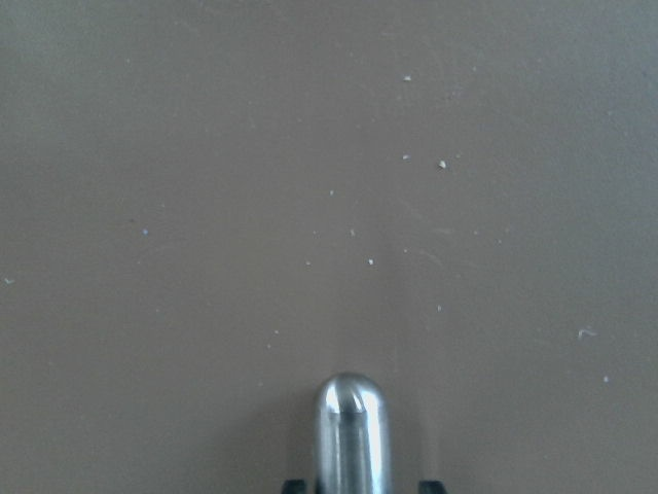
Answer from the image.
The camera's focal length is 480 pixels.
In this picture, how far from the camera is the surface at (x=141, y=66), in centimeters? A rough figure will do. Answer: 17
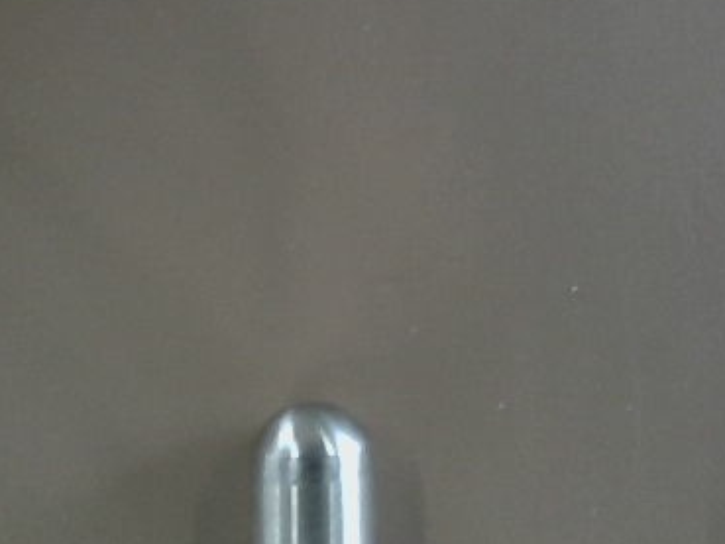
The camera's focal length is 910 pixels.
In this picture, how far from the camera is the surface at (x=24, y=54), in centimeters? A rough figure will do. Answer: 19
